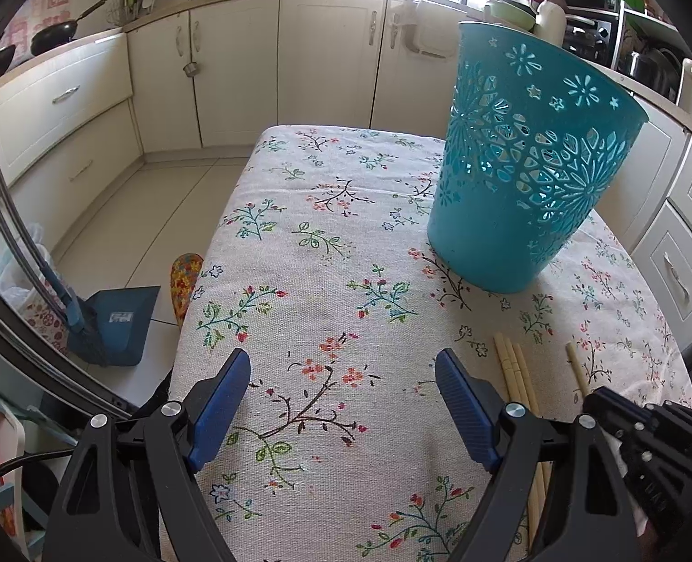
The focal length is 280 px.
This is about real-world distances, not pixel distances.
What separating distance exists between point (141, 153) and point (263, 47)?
812 mm

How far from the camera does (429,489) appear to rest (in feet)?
0.313

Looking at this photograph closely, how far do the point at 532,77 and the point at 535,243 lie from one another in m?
0.094

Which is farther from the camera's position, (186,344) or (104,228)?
(104,228)

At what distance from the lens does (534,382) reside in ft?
0.435

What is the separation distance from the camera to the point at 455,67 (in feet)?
2.401

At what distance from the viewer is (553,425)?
62 millimetres

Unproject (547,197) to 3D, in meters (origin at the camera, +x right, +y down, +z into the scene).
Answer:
(0.103, -0.042, 0.111)

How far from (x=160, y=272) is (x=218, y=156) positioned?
680 mm

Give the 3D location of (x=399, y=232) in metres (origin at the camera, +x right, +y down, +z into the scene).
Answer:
(0.040, -0.037, 0.207)

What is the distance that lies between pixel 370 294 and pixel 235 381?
0.094 m

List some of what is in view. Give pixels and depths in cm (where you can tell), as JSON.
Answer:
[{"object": "flowered tablecloth", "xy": [325, 256], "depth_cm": 18.0}, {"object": "tall teal cut-out basket", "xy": [534, 165], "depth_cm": 10.4}, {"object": "separate single chopstick", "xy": [577, 369]}]

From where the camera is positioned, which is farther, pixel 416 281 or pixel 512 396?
pixel 416 281

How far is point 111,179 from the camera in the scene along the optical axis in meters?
0.862

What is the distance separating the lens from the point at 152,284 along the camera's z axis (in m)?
0.652

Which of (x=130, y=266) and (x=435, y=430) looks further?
(x=130, y=266)

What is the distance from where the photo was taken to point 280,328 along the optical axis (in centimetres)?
14.3

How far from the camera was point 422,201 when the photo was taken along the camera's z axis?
0.239 m
